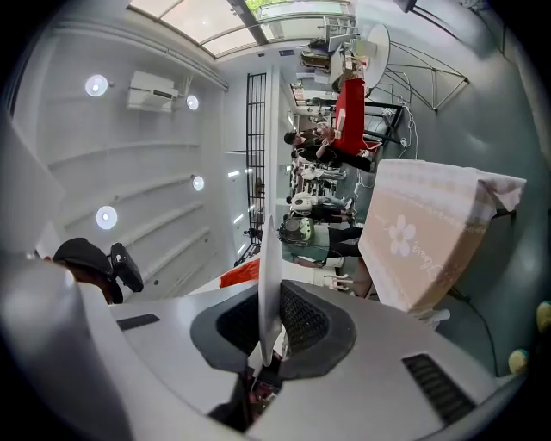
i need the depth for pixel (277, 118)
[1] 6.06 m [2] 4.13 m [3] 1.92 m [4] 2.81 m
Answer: 2
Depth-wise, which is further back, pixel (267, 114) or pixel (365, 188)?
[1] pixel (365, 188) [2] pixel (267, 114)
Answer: 2
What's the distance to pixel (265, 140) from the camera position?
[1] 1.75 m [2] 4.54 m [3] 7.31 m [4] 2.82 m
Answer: 2
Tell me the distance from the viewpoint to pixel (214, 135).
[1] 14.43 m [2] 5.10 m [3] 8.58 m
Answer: 2
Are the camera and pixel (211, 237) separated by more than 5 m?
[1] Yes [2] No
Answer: 1
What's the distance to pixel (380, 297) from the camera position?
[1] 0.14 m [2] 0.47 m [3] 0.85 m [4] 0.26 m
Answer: 2
